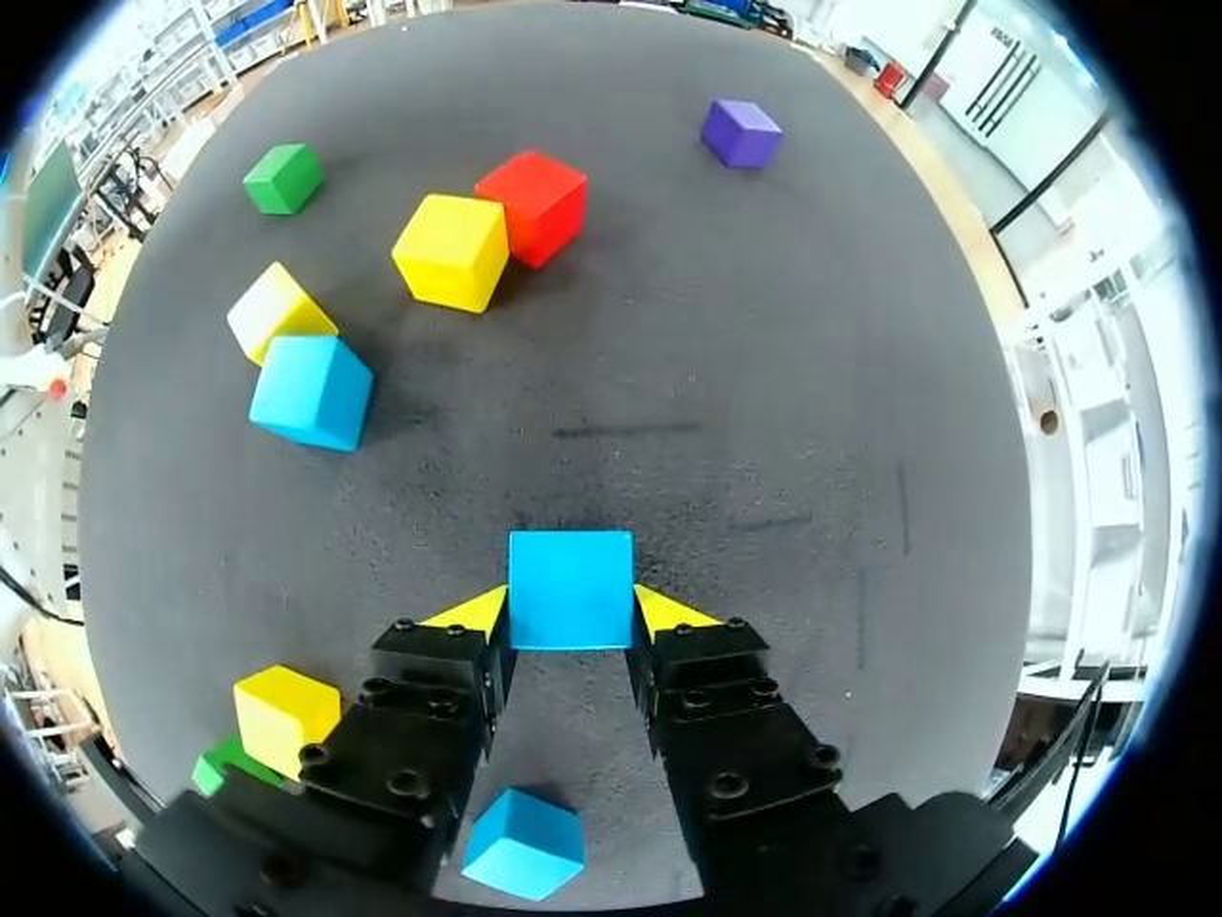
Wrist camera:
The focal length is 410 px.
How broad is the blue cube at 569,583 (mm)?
30 millimetres
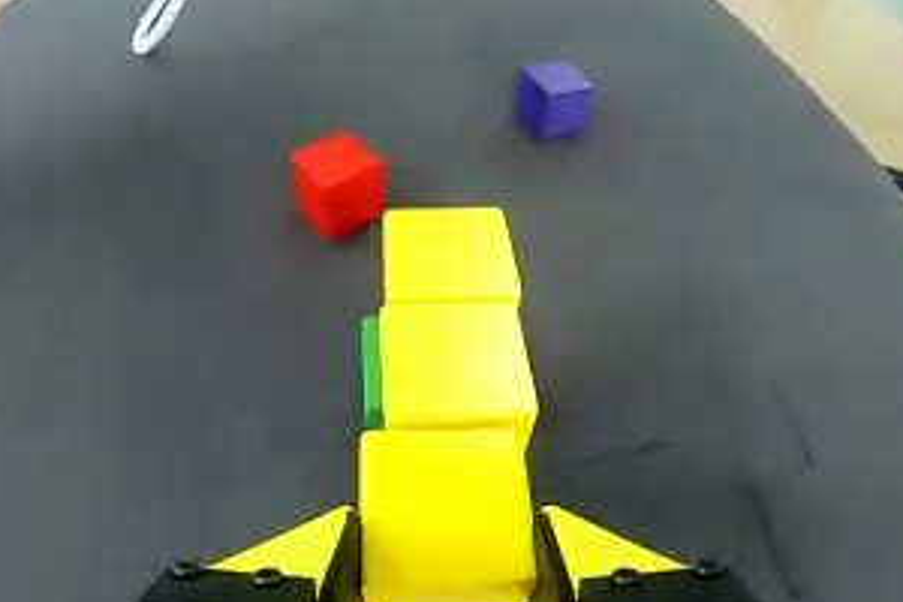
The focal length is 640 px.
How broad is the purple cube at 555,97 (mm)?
41 millimetres
